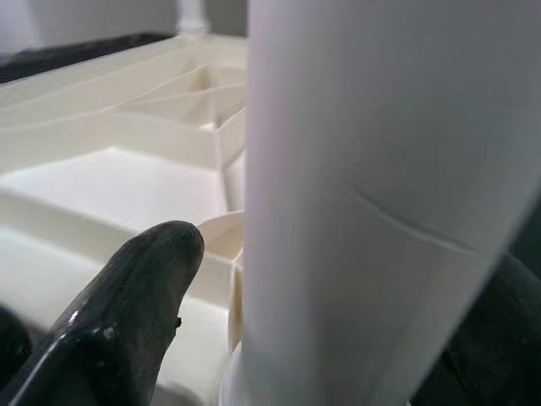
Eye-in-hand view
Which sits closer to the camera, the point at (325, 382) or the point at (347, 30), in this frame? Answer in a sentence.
In the depth comparison of the point at (325, 382) and the point at (347, 30), the closer one is the point at (347, 30).
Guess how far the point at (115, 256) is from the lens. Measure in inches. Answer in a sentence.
The camera sees the point at (115, 256) at a depth of 2.8 in.
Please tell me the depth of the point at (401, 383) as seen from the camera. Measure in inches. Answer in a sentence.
From where the picture was taken, the point at (401, 383) is about 2.6 in away.
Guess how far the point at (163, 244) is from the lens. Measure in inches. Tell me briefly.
The depth at the point at (163, 244) is 3.0 in.
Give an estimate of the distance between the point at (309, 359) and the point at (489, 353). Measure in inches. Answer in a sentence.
Between the point at (309, 359) and the point at (489, 353), the distance is 1.3 in.
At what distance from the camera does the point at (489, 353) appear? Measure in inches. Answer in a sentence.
Seen from the camera, the point at (489, 353) lies at a depth of 2.4 in.
